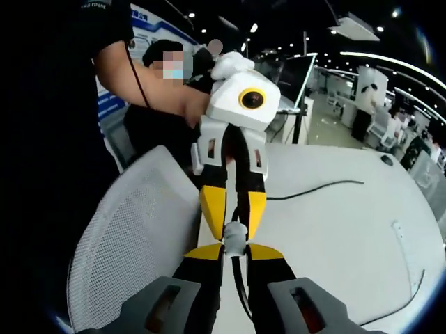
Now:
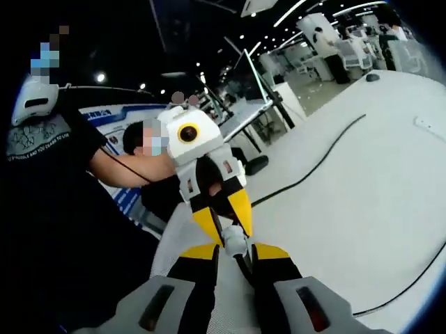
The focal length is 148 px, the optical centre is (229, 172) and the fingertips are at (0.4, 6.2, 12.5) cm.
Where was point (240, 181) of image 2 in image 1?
[264, 181]
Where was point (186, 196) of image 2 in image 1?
[202, 159]
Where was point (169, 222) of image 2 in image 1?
[141, 159]
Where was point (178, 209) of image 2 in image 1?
[155, 151]
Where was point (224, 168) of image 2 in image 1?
[254, 157]
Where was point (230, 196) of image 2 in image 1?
[251, 193]
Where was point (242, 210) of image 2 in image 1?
[256, 214]
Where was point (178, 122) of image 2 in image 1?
[252, 81]
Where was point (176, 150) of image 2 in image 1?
[225, 103]
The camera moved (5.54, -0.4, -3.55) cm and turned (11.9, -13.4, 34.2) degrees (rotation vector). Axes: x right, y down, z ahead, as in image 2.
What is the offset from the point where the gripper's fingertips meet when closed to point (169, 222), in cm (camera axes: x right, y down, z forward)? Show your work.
Match in image 1: (141, 159)
Lens distortion: too large to triangulate
Depth ≈ 30.0 cm
Right of the camera ≈ -13.5 cm
Down from the camera ≈ 11.2 cm
From the fingertips = (right, down, depth) − fingertips = (-13.5, 11.2, 30.0) − (0.4, 6.2, 12.5) = (-13.9, 5.0, 17.5) cm
Between the fingers? no
